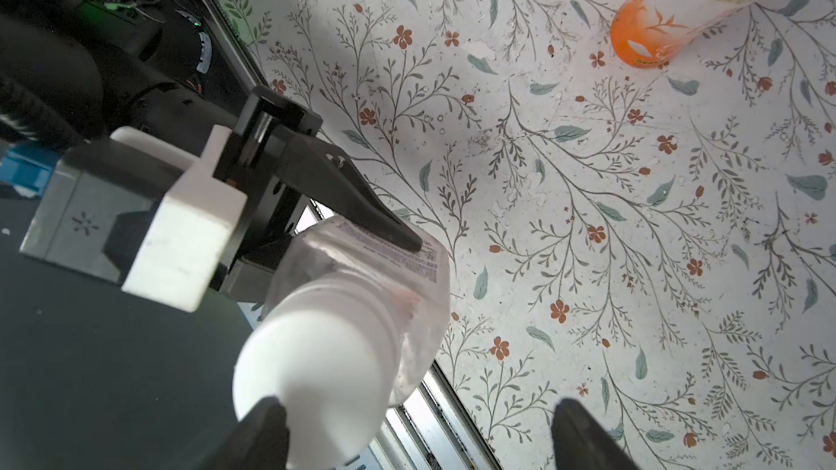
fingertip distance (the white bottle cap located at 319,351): 1.2 inches.
